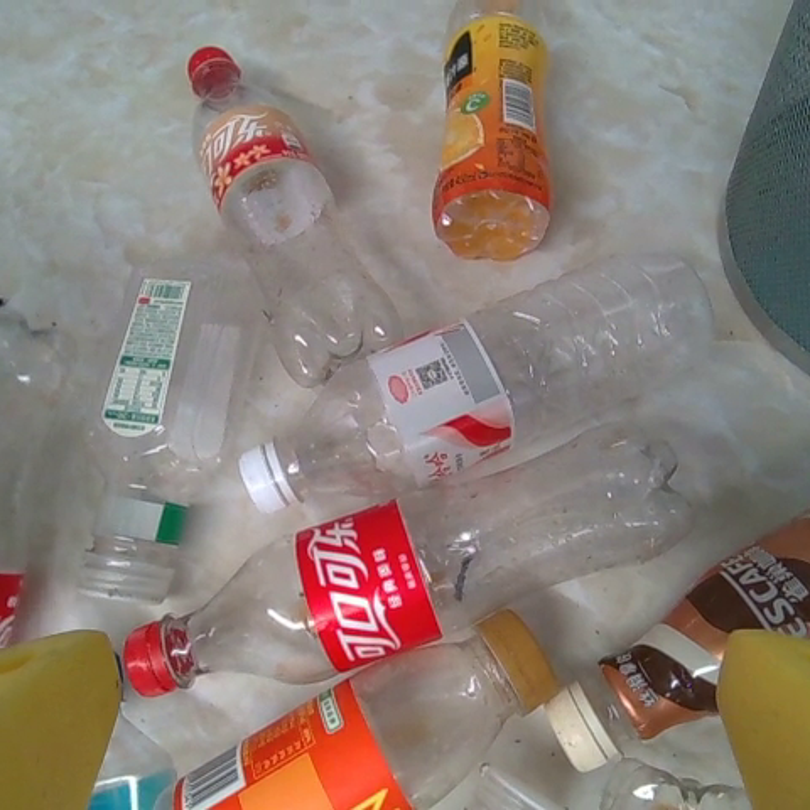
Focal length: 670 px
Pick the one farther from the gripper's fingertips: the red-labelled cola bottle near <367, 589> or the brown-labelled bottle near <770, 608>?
the brown-labelled bottle

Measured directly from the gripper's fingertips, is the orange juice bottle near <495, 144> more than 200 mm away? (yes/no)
yes

